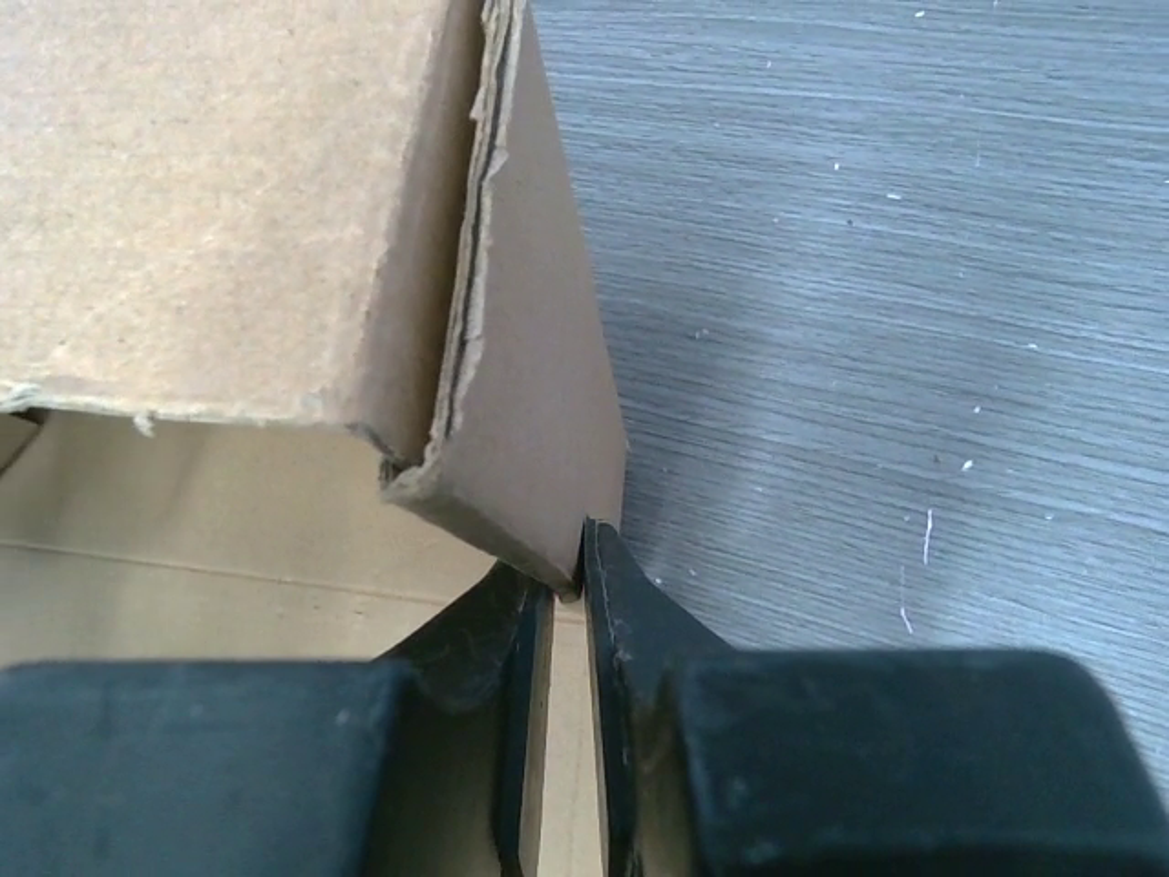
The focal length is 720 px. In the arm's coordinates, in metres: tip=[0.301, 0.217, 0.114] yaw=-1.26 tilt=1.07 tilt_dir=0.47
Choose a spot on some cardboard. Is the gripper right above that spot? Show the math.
Cardboard: at (289, 214)
Where the gripper would land: (564, 532)
Gap right in the picture ≈ 0.002 m
Gap up in the picture ≈ 0.025 m
Picture right, in the arm's axes = (cos(yaw), sin(yaw)) = (cos(-1.26), sin(-1.26)) = (0.306, -0.952)
Picture up, in the arm's axes = (-sin(yaw), cos(yaw)) = (0.952, 0.306)
Move = gap right × picture right + gap up × picture up = 0.002 × (0.306, -0.952) + 0.025 × (0.952, 0.306) = (0.024, 0.006) m
Goal = tip + move = (0.301, 0.217) + (0.024, 0.006) = (0.325, 0.223) m
Distance to move = √(0.024² + 0.006²) = 0.025 m
Lined up (within 0.02 m)? 0.025 ≥ 0.02, so no
